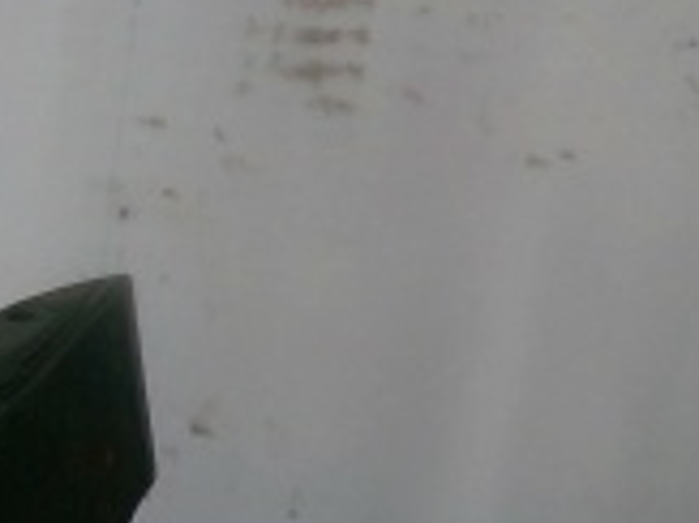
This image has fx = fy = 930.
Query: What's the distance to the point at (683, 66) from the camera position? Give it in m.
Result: 0.292 m
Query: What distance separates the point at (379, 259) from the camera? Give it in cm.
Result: 31.3 cm
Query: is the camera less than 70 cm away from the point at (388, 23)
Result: yep
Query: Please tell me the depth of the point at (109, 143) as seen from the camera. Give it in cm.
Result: 32.4 cm
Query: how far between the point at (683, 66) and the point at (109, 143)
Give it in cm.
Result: 19.3 cm
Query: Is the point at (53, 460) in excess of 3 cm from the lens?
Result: yep
